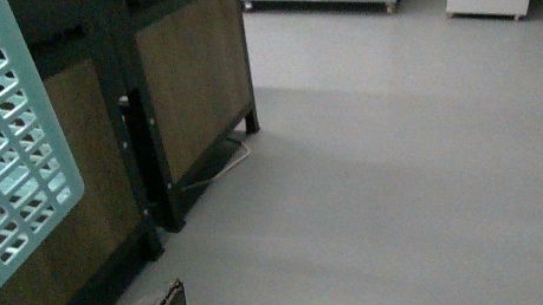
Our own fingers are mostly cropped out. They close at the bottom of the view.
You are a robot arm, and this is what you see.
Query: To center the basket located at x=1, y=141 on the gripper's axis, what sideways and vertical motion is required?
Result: 24.7 cm to the left, 6.4 cm down
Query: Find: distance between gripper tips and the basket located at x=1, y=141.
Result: 34.1 cm
